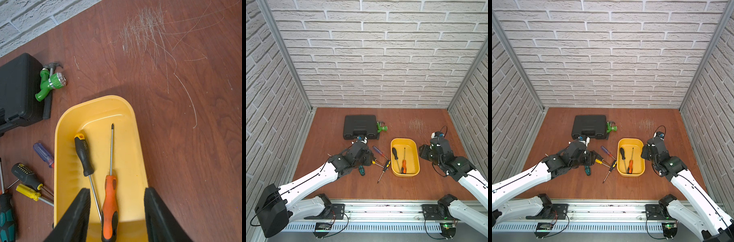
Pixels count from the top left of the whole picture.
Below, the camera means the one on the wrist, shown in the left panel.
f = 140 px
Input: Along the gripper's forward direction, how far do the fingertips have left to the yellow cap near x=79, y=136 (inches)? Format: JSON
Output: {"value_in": 7.5}
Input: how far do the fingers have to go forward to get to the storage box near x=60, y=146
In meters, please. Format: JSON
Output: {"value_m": 0.158}
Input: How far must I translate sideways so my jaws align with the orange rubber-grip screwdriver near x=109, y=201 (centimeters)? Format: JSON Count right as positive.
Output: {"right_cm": -1.7}
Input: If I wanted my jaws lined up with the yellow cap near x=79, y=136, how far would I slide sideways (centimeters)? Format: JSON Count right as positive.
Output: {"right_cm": -8.8}
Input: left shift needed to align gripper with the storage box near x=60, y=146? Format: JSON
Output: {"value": true}
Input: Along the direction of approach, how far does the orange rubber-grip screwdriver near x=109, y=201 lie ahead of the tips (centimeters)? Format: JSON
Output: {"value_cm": 10.2}
